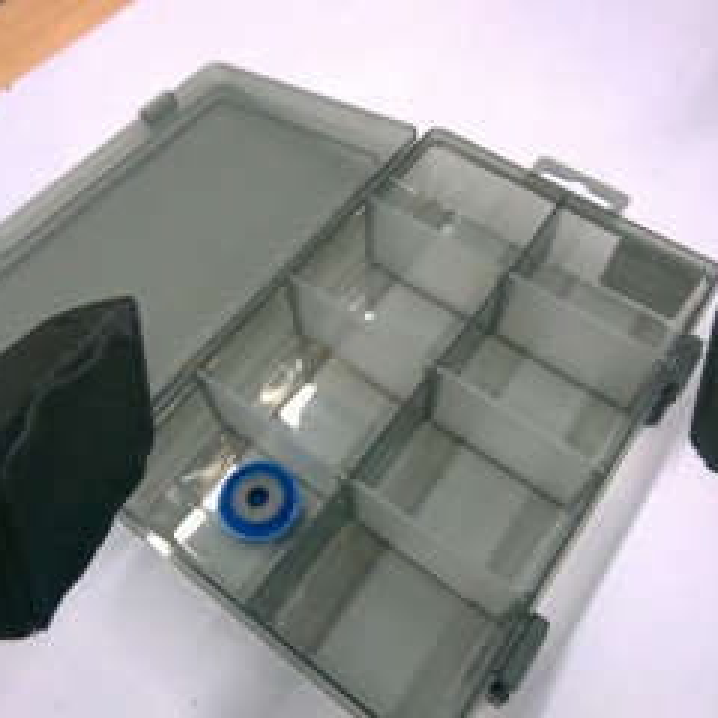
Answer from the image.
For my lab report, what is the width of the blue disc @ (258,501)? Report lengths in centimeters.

2.8cm

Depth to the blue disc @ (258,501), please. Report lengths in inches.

9.3in

